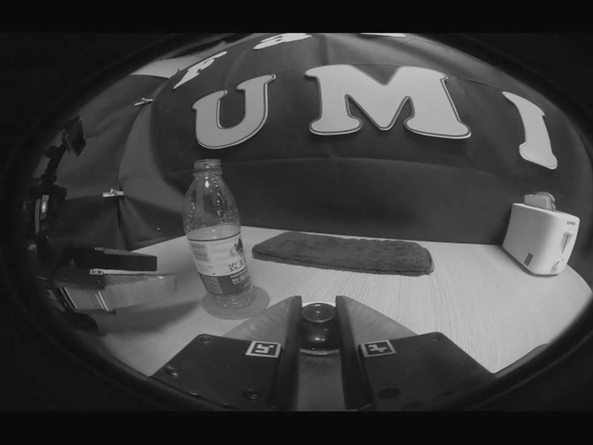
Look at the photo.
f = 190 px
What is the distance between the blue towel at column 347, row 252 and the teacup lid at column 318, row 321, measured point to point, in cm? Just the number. 26
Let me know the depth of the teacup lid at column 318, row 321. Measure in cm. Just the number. 11
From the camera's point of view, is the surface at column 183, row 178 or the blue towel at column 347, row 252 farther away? surface at column 183, row 178
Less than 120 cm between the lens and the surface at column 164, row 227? Yes.
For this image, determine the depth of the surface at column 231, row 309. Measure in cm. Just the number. 21
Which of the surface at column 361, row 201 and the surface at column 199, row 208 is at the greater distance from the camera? surface at column 361, row 201
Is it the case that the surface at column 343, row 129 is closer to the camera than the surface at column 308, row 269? No.
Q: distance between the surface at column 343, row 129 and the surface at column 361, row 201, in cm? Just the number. 21
